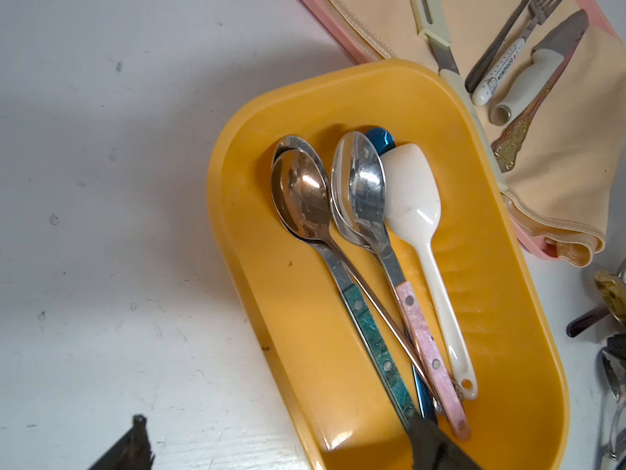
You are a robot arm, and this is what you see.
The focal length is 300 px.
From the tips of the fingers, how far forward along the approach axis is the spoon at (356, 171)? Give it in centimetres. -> Around 13.0 cm to go.
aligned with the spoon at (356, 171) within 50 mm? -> No
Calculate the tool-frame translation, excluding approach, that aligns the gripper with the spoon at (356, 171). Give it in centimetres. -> The gripper should go 4.8 cm right and 5.1 cm up.
